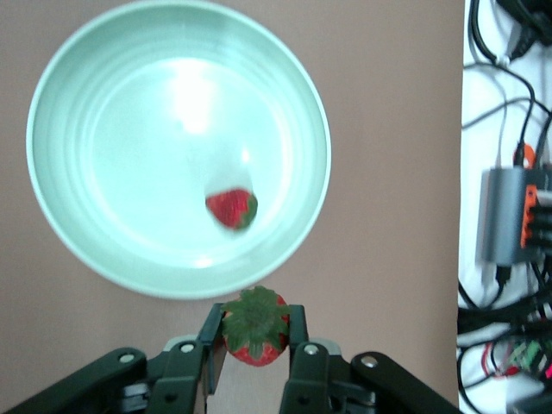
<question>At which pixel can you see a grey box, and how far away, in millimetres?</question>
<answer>(508, 216), 314 mm</answer>
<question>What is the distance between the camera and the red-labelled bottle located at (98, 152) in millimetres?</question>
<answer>I'd need a view that shows the red-labelled bottle, and this one doesn't.</answer>
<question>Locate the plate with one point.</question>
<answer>(129, 129)</answer>
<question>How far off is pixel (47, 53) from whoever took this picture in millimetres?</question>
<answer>221 mm</answer>
